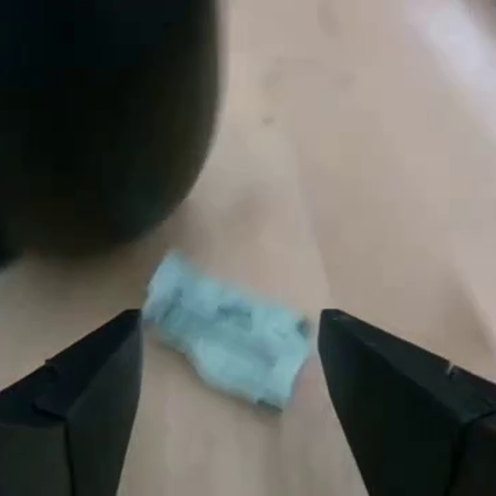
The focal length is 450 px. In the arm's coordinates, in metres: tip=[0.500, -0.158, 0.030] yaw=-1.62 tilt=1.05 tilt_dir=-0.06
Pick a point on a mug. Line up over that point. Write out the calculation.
Mug: pixel (61, 124)
Going straight down, the gripper lands at: (221, 373)
Gap right in the picture ~ -0.037 m
Gap up in the picture ~ 0.024 m
Picture right, in the arm's axes = (cos(yaw), sin(yaw)) = (cos(-1.62), sin(-1.62)) = (-0.049, -0.999)
Picture up, in the arm's axes = (-sin(yaw), cos(yaw)) = (0.999, -0.049)
Move = gap right * picture right + gap up * picture up = -0.037 * (-0.049, -0.999) + 0.024 * (0.999, -0.049) = (0.026, 0.036) m
Goal = tip + move = (0.500, -0.158) + (0.026, 0.036) = (0.526, -0.122) m
Length of the move = sqrt(0.026**2 + 0.036**2) = 0.044 m
Already lined up (within 0.02 m)? 0.044 >= 0.02, so no
